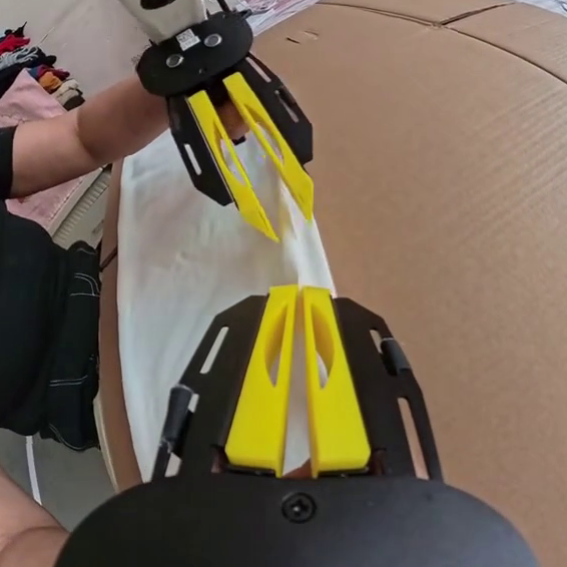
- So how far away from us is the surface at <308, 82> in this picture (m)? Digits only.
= 0.511
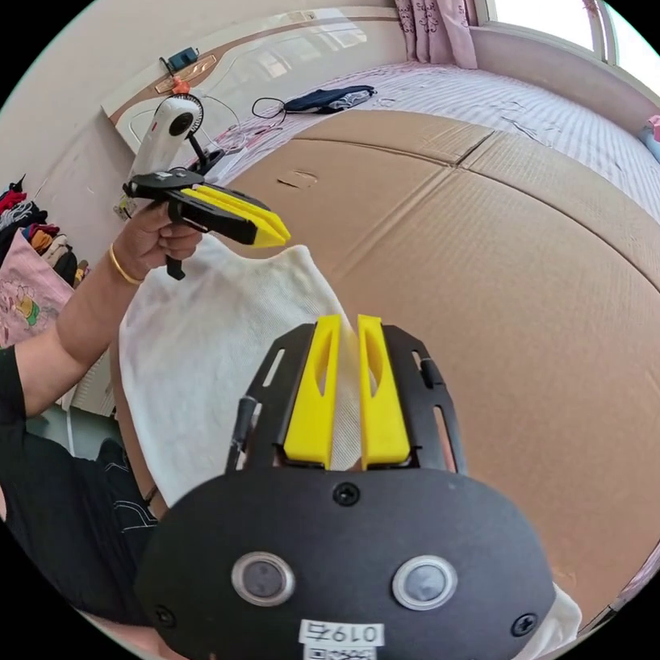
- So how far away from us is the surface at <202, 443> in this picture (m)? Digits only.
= 0.297
